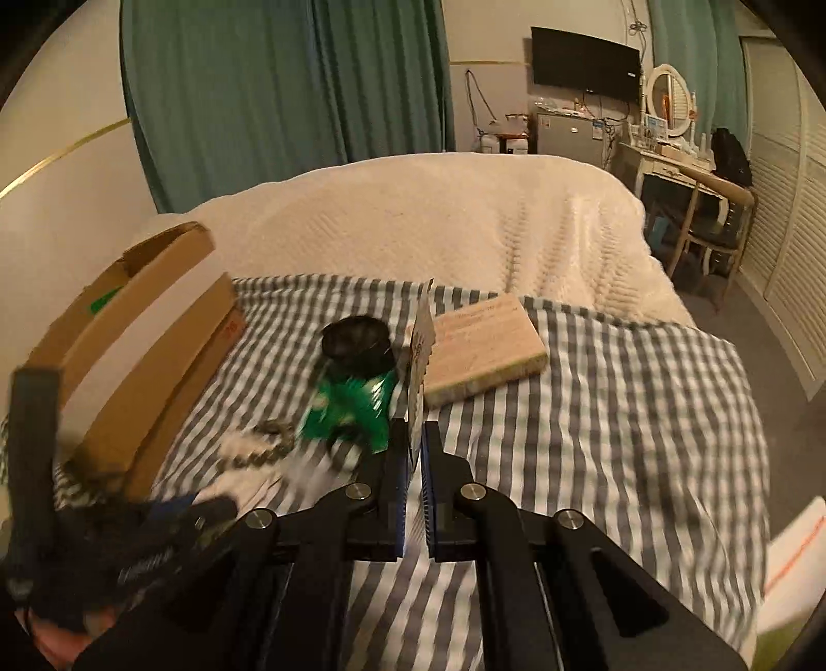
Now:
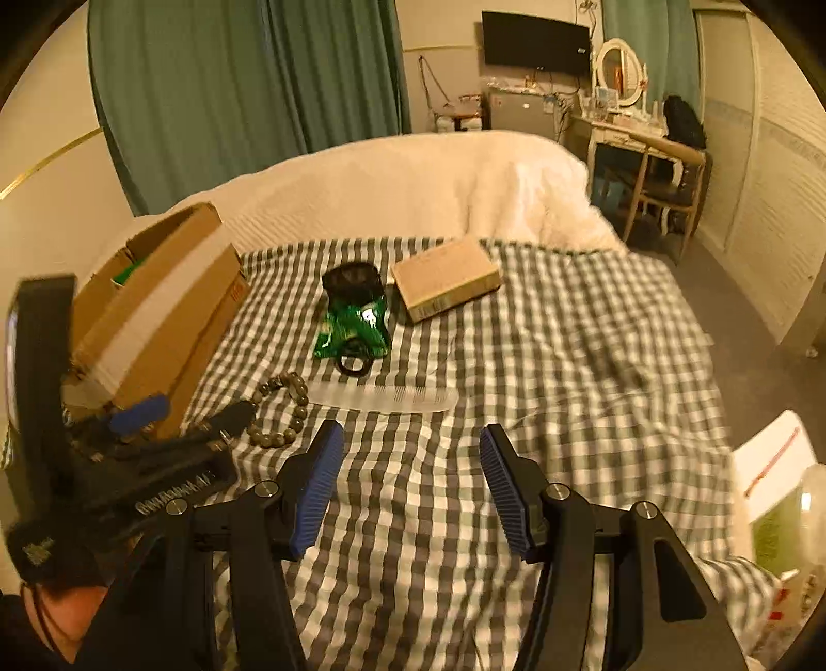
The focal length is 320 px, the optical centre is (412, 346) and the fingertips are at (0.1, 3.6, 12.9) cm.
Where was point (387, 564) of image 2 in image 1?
out of view
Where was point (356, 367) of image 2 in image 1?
[350, 460]
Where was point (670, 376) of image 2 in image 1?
[727, 511]
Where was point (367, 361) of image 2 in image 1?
[364, 453]
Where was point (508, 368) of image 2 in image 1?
[540, 489]
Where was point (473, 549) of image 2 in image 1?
out of view
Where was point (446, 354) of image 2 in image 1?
[464, 458]
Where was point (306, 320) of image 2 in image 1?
[301, 381]
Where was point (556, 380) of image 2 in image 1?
[597, 510]
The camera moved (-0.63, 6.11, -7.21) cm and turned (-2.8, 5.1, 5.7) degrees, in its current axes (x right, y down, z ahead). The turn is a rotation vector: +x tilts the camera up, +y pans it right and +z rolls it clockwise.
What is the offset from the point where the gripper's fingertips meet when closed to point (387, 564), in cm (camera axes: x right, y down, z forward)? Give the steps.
In image 1: out of view, so can't triangulate
Depth by eye ≈ 17.0 cm
Right of the camera ≈ -1.6 cm
Down from the camera ≈ 14.0 cm
Offset = (right, down, depth) - fingertips = (-1.6, 14.0, 17.0) - (0.1, 3.6, 12.9) = (-1.7, 10.4, 4.1) cm
Between the fingers? no
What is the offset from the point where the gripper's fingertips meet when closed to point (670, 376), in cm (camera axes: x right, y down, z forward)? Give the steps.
In image 1: (727, 511)
Lens distortion: too large to triangulate
Depth by eye ≈ 21.3 cm
Right of the camera ≈ 22.8 cm
Down from the camera ≈ 2.6 cm
Offset = (right, down, depth) - fingertips = (22.8, 2.6, 21.3) - (0.1, 3.6, 12.9) = (22.7, -1.0, 8.4) cm
Between the fingers? no
